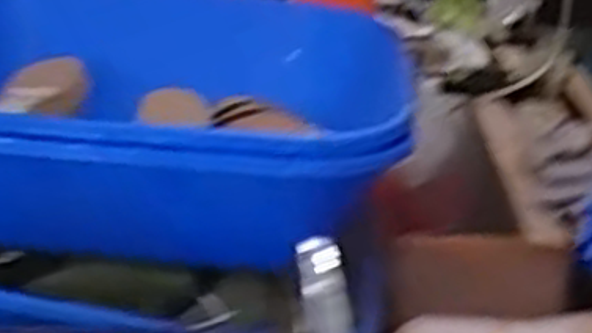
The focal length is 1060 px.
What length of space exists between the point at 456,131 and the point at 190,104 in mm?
834

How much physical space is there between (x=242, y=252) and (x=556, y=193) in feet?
1.70

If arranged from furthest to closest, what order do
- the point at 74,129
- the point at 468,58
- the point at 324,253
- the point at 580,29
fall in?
the point at 580,29 → the point at 468,58 → the point at 74,129 → the point at 324,253

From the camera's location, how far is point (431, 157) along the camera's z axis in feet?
6.86

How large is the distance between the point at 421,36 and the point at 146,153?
4.396ft

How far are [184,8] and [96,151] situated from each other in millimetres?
505

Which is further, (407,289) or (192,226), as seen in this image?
(407,289)

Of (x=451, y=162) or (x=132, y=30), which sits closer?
(x=132, y=30)

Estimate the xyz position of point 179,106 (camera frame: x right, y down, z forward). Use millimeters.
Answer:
(-138, -72, 1265)

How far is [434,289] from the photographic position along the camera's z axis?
1.23 meters

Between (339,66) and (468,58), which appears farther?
(468,58)

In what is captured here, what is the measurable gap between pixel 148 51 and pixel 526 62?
0.84 meters

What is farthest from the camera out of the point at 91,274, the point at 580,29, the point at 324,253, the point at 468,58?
the point at 580,29

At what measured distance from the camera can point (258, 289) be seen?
45.77 inches

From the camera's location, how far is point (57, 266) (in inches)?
45.46

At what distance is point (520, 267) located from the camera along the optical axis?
1.22 meters

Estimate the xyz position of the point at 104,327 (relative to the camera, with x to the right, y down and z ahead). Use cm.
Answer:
(-18.1, 15.2, 101.2)

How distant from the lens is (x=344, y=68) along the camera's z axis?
1477 millimetres

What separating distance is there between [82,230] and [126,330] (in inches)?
5.40

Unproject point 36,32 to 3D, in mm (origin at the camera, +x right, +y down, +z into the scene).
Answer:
(-357, -185, 1473)

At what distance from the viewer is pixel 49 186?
1.03 meters

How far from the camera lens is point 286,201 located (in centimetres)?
103.5

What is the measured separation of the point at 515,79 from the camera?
1.90m
